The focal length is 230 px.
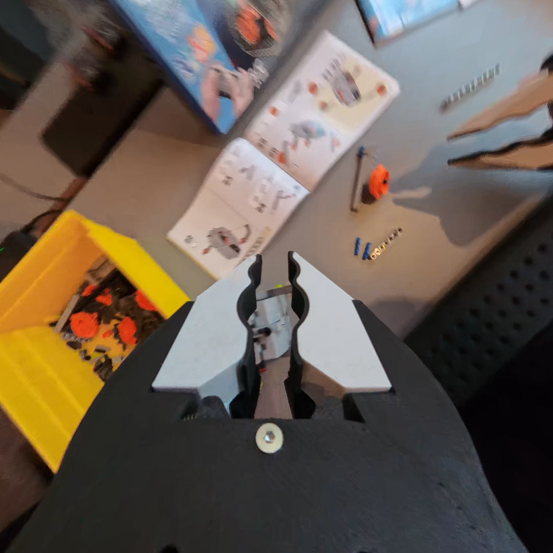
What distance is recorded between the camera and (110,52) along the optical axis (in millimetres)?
353

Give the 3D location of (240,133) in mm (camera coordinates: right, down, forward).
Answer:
(-52, -207, 337)

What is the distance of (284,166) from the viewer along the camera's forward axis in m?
0.325

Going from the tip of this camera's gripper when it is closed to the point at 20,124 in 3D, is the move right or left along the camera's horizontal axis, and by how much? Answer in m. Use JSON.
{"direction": "left", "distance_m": 0.416}

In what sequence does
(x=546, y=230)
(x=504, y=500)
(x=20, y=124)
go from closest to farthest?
(x=504, y=500)
(x=546, y=230)
(x=20, y=124)

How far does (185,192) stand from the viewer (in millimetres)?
346

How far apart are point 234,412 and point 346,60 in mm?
489

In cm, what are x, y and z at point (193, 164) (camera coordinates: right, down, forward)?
(-12.4, -16.6, 34.5)

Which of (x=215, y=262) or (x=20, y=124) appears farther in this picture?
(x=20, y=124)

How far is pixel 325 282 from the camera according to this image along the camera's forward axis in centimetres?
10.5

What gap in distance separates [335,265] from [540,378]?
251 millimetres

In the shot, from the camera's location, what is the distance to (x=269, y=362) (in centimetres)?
32.4

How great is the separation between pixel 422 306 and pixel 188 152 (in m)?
0.396

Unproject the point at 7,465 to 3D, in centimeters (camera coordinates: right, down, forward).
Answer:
(-135.4, 95.5, 117.0)

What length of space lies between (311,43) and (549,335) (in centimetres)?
48.4

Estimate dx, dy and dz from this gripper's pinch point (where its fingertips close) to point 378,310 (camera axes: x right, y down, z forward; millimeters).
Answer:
(139, 60, 162)

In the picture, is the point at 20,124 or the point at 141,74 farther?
the point at 20,124

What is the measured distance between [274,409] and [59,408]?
273 mm

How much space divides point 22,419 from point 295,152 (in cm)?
45.6

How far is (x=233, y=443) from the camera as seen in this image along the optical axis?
4.9cm

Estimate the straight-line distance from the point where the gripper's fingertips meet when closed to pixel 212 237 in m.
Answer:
0.212

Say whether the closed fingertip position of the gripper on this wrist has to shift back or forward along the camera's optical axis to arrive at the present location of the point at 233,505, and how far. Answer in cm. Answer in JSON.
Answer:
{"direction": "back", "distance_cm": 11.1}

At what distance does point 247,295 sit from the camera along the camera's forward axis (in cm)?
10.1

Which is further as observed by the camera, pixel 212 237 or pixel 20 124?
pixel 20 124

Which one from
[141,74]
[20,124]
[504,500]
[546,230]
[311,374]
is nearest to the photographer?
[311,374]

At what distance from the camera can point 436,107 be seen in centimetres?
30.7

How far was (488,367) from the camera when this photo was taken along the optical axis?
0.280m
